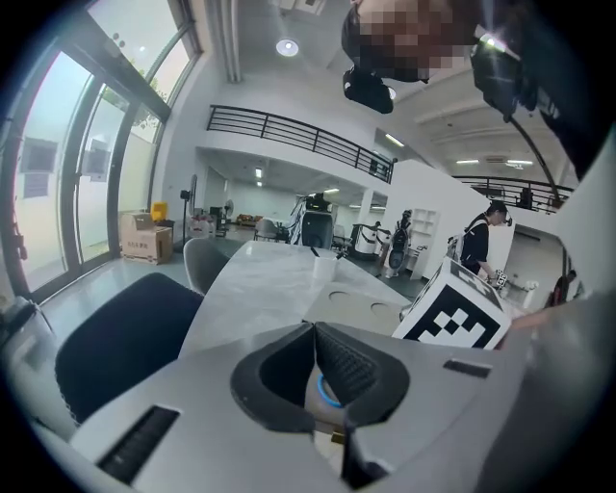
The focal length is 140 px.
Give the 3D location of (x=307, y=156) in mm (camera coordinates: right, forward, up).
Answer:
(-101, 3575, 2545)

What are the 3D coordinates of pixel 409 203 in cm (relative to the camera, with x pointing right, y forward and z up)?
(296.3, 379.2, 138.2)

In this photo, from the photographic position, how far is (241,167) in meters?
4.639

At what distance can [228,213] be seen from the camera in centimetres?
584.2

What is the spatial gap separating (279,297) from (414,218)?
174.88 inches

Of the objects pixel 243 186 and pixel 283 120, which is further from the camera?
pixel 243 186

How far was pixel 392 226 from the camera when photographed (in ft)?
14.273

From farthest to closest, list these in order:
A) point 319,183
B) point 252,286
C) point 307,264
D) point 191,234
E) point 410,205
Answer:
point 319,183
point 410,205
point 191,234
point 307,264
point 252,286

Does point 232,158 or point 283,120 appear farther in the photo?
point 232,158

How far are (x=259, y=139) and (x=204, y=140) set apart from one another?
56.02 inches

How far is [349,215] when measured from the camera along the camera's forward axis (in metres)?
8.316

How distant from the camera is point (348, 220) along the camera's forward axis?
8.383 metres

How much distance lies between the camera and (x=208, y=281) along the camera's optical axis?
1.585ft

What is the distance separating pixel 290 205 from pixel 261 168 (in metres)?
3.318

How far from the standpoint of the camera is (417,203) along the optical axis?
3.545 metres

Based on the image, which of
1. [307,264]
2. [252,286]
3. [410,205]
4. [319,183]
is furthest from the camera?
[319,183]

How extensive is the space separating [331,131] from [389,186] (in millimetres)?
2733

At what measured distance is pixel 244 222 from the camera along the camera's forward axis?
7197mm

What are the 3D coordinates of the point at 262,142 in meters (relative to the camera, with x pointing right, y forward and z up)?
(-1.257, 3.133, 2.764)

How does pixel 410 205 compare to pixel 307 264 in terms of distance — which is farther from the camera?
pixel 410 205

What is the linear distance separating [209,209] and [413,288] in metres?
7.130

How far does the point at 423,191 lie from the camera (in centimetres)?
335.5

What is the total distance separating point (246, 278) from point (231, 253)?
2730 mm
